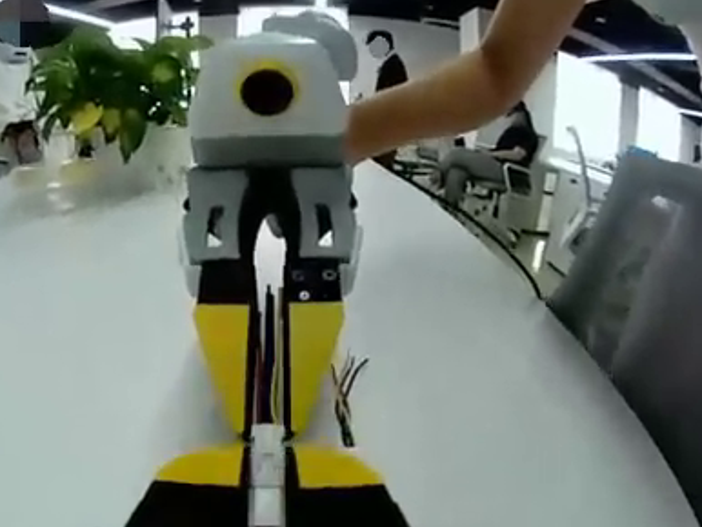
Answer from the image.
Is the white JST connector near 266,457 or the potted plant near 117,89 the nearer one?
white JST connector
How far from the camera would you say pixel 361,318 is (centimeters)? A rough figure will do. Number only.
29
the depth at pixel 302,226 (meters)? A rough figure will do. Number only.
0.17
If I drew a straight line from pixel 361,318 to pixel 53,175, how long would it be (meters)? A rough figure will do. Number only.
0.55
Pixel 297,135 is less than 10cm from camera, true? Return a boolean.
False
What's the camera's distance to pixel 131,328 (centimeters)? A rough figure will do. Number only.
24
